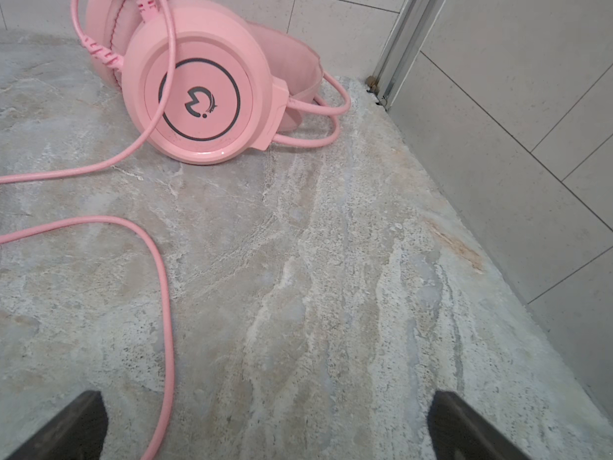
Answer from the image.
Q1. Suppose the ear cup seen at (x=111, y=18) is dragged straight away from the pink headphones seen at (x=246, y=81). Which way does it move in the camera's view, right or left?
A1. Left.

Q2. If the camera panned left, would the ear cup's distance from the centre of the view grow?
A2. No.

